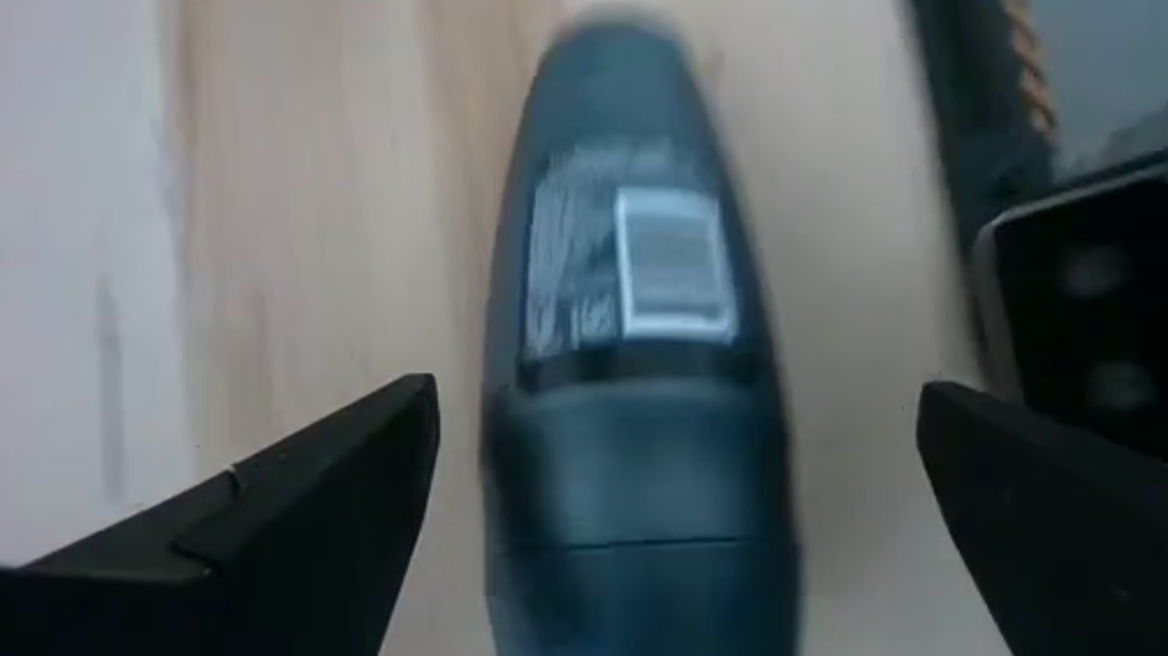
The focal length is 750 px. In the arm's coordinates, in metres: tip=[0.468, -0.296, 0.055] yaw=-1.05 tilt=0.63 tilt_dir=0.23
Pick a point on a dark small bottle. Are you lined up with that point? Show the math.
Dark small bottle: at (631, 339)
Going straight down, the gripper lands at: (682, 410)
Gap right in the image ~ -0.014 m
Gap up in the image ~ 0.007 m
Image right, in the arm's axes = (cos(yaw), sin(yaw)) = (cos(-1.05), sin(-1.05)) = (0.498, -0.867)
Image up, in the arm's axes = (-sin(yaw), cos(yaw)) = (0.867, 0.498)
Move = gap right * image right + gap up * image up = -0.014 * (0.498, -0.867) + 0.007 * (0.867, 0.498) = (-0.001, 0.016) m
New position = tip + move = (0.468, -0.296) + (-0.001, 0.016) = (0.467, -0.280) m
Distance to move = sqrt((-0.001)**2 + 0.016**2) = 0.016 m
Lined up (within 0.02 m)? 0.016 < 0.02, so yes
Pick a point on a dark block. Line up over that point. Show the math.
Dark block: at (1141, 318)
Going straight down, the gripper lands at: (682, 410)
Gap right in the image ~ 0.065 m
Gap up in the image ~ 0.013 m
Image right, in the arm's axes = (cos(yaw), sin(yaw)) = (cos(-1.05), sin(-1.05)) = (0.498, -0.867)
Image up, in the arm's axes = (-sin(yaw), cos(yaw)) = (0.867, 0.498)
Move = gap right * image right + gap up * image up = 0.065 * (0.498, -0.867) + 0.013 * (0.867, 0.498) = (0.044, -0.050) m
New position = tip + move = (0.468, -0.296) + (0.044, -0.050) = (0.512, -0.346) m
Distance to move = sqrt(0.044**2 + (-0.050)**2) = 0.067 m
Lined up to begin with (within 0.02 m)? 0.067 >= 0.02, so no
